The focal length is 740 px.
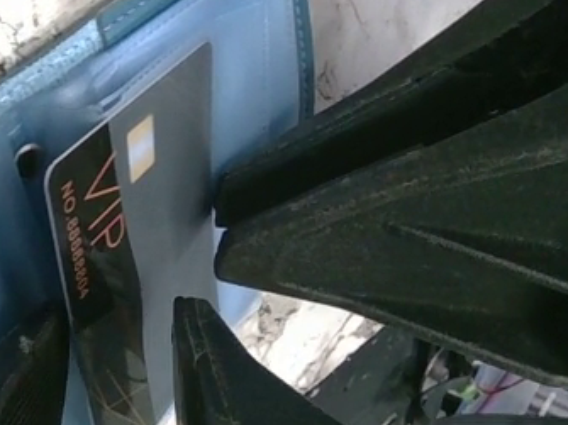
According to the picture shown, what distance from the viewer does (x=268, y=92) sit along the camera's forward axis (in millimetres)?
178

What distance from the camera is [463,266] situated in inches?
6.32

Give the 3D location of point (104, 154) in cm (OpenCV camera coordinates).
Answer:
(-3.2, -1.0, 12.8)

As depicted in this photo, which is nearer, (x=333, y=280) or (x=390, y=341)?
(x=333, y=280)

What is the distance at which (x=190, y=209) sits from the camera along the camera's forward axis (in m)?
0.162

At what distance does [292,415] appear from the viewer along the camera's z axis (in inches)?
3.43

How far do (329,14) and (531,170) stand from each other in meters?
0.078

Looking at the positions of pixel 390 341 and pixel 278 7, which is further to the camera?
pixel 390 341

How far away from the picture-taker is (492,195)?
149mm

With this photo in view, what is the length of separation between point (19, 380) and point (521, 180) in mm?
99

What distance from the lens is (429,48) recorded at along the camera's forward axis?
0.166m

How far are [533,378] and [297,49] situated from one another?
0.299 feet

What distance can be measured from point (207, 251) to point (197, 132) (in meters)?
0.033

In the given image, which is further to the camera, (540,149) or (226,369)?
(540,149)

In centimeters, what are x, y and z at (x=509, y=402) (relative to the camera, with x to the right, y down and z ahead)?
(13.7, 11.8, 48.5)

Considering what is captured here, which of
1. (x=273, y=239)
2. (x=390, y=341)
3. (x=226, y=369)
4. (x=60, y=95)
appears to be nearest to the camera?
(x=226, y=369)

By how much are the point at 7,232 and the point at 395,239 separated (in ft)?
0.252

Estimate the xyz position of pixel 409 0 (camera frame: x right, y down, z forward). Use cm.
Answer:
(3.7, -6.6, 23.9)

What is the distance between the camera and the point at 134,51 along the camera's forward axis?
13.6 cm

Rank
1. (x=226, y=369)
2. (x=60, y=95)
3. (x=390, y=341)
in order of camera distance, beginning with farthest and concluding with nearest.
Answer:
(x=390, y=341), (x=60, y=95), (x=226, y=369)

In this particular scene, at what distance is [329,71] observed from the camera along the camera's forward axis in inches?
8.30

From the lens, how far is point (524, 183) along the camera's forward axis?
14.7 centimetres

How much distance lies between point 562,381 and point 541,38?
0.071m
